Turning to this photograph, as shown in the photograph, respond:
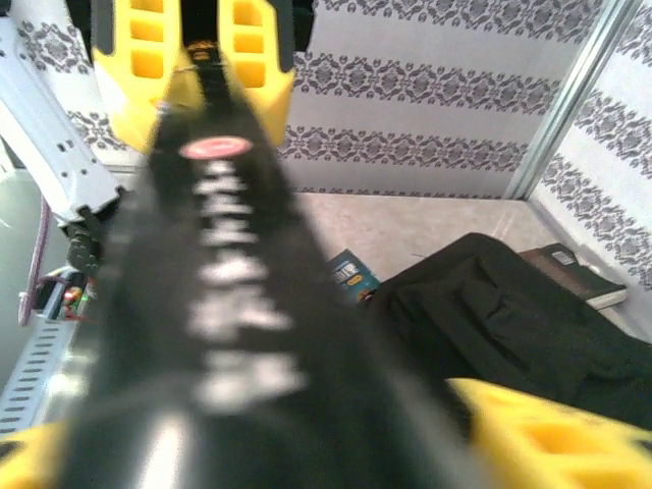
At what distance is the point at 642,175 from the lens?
64.5 cm

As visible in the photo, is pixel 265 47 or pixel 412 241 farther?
pixel 412 241

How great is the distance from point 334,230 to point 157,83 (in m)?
0.57

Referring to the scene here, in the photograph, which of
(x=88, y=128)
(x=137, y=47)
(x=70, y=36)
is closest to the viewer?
(x=137, y=47)

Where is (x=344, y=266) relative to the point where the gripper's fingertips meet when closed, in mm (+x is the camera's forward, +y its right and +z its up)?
(523, 28, 8)

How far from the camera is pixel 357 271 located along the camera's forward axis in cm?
60.9

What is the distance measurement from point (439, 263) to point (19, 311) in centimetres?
52.4

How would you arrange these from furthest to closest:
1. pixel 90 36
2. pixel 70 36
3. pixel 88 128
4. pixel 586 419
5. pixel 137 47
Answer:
1. pixel 88 128
2. pixel 70 36
3. pixel 90 36
4. pixel 137 47
5. pixel 586 419

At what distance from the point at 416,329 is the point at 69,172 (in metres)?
0.39

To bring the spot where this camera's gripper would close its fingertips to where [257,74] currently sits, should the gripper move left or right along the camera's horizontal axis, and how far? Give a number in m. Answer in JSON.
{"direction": "left", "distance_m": 0.025}

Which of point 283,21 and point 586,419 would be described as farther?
point 283,21

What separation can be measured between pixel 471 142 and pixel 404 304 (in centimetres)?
52.0

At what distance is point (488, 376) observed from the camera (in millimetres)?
385

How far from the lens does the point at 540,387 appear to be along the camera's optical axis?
0.39 meters

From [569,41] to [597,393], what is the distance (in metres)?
0.62

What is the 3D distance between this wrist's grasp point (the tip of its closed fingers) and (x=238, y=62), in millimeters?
110

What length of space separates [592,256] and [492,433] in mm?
805

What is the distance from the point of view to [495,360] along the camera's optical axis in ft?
1.31

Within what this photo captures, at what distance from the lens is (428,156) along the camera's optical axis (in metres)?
0.83

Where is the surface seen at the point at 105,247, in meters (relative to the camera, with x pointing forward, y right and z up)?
(0.431, -0.239, 0.002)

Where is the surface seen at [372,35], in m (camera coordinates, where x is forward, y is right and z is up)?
(0.659, 0.076, 0.354)

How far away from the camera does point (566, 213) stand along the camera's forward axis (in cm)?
79.3

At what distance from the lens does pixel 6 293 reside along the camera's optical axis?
0.51m

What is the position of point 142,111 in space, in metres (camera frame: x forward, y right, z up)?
(0.123, -0.057, 0.042)

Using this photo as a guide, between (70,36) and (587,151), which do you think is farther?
(587,151)

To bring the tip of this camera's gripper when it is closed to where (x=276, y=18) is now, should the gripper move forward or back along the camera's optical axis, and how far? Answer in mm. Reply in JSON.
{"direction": "forward", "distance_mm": 48}

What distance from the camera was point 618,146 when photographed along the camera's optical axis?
685 millimetres
